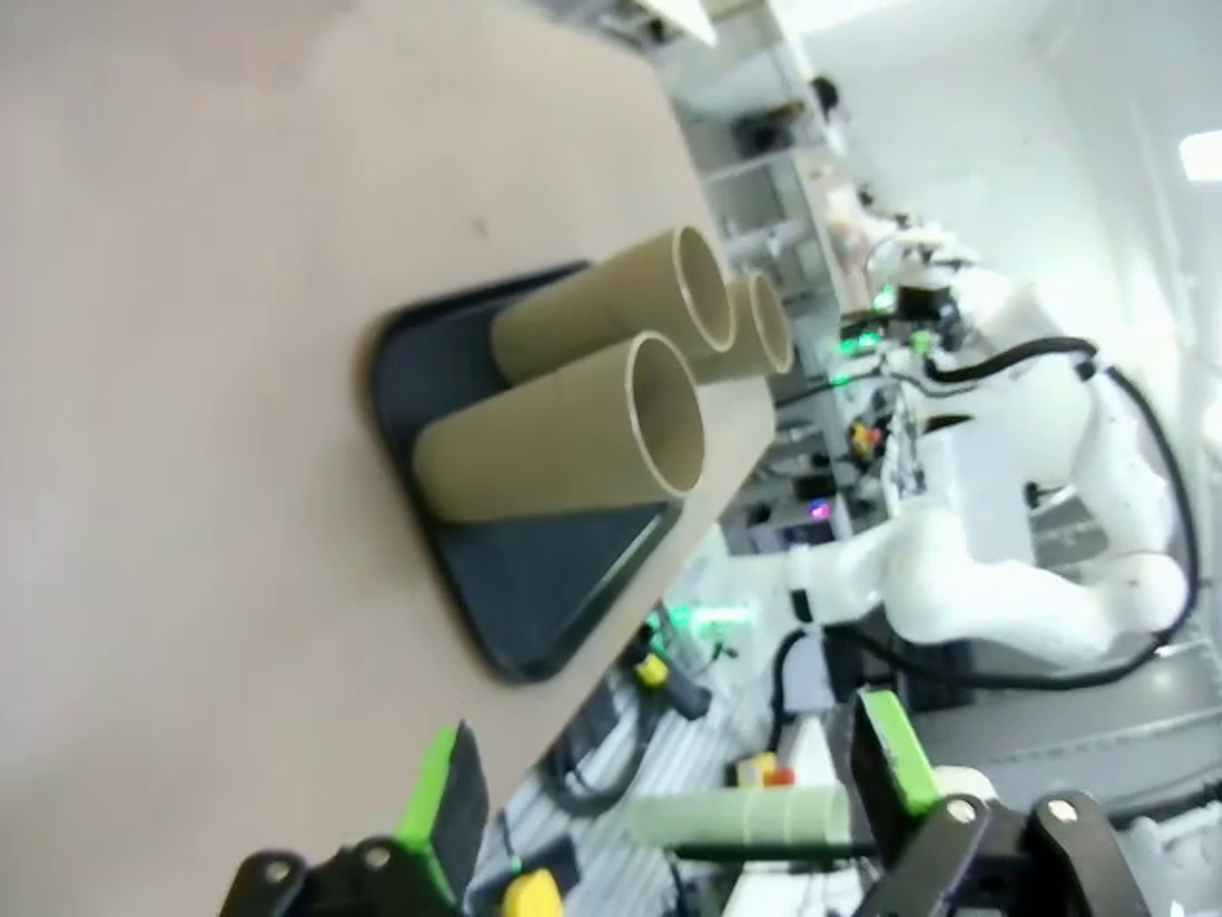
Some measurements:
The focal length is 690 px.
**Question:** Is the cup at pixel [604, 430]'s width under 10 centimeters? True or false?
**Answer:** True.

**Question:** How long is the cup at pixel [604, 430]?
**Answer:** Roughly 16.7 centimeters.

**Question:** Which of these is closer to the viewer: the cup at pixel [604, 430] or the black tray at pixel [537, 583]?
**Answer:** The cup.

